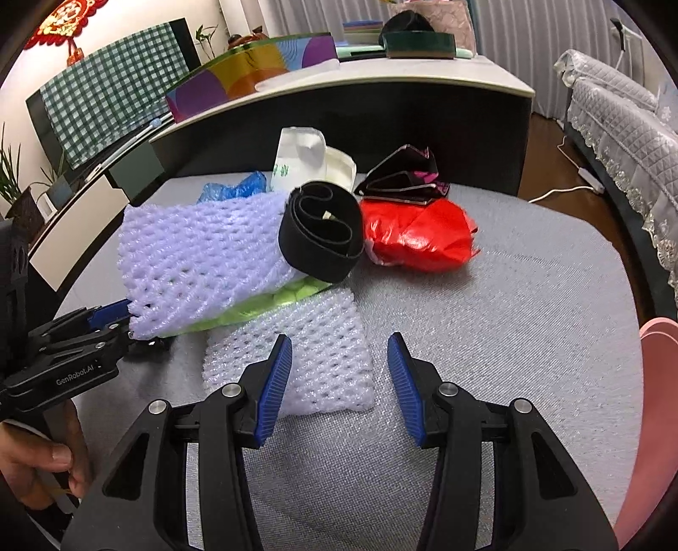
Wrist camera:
Query: I'm trying to figure out if the red bag near x=419, y=237 or the folded dark wrapper near x=402, y=178 is closer to the camera. Which? Tell me briefly.
Result: Going with the red bag.
Query: I'm trying to figure out if the spot at pixel x=413, y=484 or the spot at pixel x=323, y=412 is closer to the camera. Which? Tell me briefly.
Result: Going with the spot at pixel x=413, y=484.
Query: I'm trying to figure out if the spot at pixel x=224, y=322 or the spot at pixel x=485, y=143 is closer to the camera. Which? Tell me briefly.
Result: Going with the spot at pixel x=224, y=322.
Query: I'm trying to figure out if the spot at pixel x=201, y=181 or the spot at pixel x=367, y=186 is closer to the camera. Which? Tell me briefly.
Result: Going with the spot at pixel x=367, y=186.
Query: If you measured straight from the spot at pixel x=367, y=186 to the spot at pixel x=224, y=322 with a ruler, what would you get in centimeters? Tell me briefly.
Result: I'd say 12.5 cm.
Query: Tell me the distance from the viewpoint to the spot at pixel x=366, y=481. [centimeters] Tell me briefly.
Result: About 9.0 cm.
Query: How long would a straight line from the folded dark wrapper near x=402, y=178 to the red bag near x=419, y=237 be in centimeters? Tell me briefly.
Result: My estimate is 5.8 cm.
